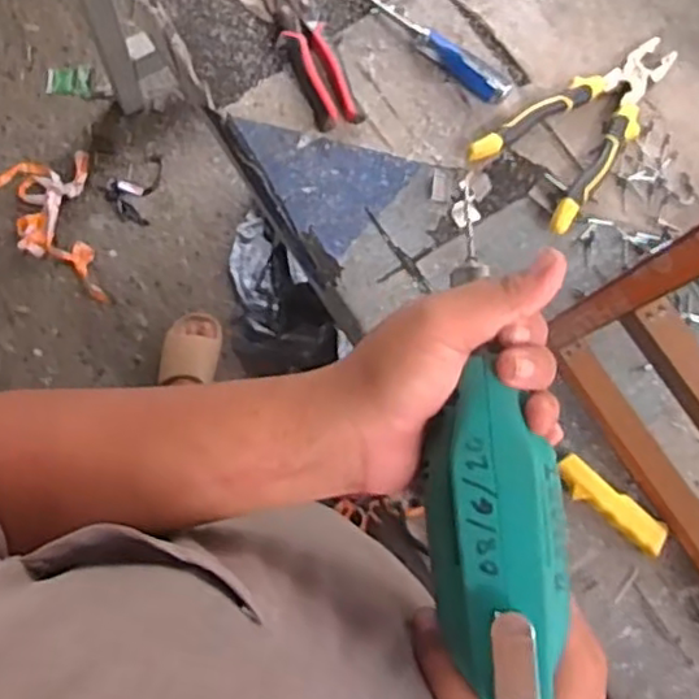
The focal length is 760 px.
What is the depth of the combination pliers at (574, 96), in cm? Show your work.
Edge pixels: (677, 52), (549, 228)
True size across the view ≈ 21.0 cm
Size in pixels = sqrt((677 - 549)^2 + (228 - 52)^2) = 218 px
Distance from the camera = focal length * true size / size in pixels = 760 * 21.0 / 218 = 73.2 cm
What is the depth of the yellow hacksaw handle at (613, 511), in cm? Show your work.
Edge pixels: (558, 463), (664, 547)
True size across the view ≈ 11.2 cm
Size in pixels = sqrt((664 - 558)^2 + (547 - 463)^2) = 135 px
Distance from the camera = focal length * true size / size in pixels = 760 * 11.2 / 135 = 63.1 cm
